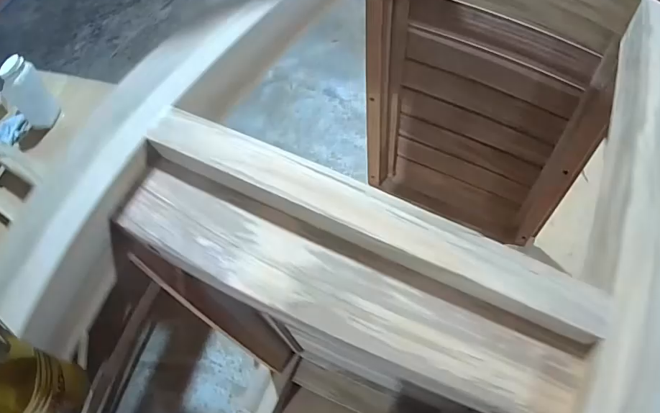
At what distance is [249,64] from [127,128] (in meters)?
0.080

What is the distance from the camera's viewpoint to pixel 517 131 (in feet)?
1.732

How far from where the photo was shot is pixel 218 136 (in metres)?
0.190

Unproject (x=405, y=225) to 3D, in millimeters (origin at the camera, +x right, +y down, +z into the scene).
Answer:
(28, 7, 165)

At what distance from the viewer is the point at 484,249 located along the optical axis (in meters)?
0.160

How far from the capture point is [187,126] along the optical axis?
19.5cm

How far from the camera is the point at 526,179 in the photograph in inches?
23.19

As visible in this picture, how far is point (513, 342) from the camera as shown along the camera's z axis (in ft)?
0.500

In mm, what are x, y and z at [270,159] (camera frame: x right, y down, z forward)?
(-25, -20, 183)

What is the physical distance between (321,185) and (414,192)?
0.575 m

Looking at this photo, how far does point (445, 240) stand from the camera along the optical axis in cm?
16.3

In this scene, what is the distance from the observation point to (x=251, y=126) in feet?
6.175

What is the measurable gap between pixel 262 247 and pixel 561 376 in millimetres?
130

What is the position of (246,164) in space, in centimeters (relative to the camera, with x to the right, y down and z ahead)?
(-3.5, -1.8, 18.2)

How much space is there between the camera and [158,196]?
0.193 meters

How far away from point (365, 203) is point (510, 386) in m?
0.089

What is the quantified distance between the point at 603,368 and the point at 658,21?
284 millimetres
